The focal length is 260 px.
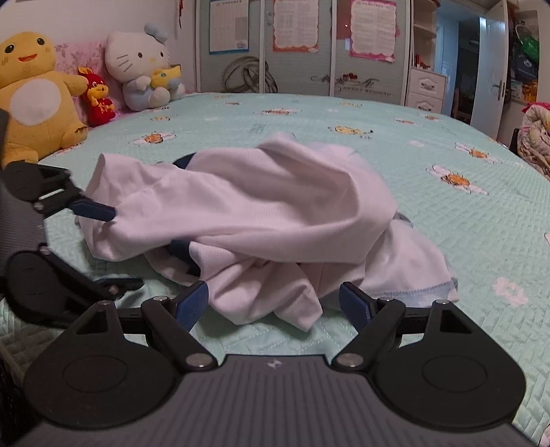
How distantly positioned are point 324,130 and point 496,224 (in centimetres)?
51.5

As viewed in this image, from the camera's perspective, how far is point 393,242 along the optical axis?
0.209 metres

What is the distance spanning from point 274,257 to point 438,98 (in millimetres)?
2549

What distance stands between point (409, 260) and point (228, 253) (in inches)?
5.78

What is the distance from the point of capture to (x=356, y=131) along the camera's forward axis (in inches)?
27.37

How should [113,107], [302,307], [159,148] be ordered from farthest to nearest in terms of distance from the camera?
[113,107], [159,148], [302,307]

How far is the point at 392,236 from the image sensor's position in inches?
8.43

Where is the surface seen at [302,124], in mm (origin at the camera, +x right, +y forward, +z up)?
(78, 730, 300)

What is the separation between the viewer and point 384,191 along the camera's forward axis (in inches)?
7.79

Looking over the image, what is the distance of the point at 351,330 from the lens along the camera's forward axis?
17.7 cm

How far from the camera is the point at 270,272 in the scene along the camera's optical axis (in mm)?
186

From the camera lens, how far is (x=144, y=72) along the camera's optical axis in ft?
3.592

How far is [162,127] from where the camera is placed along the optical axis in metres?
0.764

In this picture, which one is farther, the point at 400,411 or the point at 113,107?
the point at 113,107

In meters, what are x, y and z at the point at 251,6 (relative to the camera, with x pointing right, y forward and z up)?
(-0.236, 1.752, 2.057)

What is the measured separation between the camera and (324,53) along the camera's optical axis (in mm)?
1927

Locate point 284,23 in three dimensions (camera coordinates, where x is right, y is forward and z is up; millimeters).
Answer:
(67, 1829, 1851)

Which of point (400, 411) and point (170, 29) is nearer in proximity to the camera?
point (400, 411)

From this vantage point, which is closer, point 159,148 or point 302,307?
point 302,307

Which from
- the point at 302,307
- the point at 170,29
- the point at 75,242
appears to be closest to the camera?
the point at 302,307

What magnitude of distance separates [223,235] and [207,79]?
264.2 cm

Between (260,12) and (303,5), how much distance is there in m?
0.406

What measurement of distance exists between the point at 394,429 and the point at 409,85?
2551mm
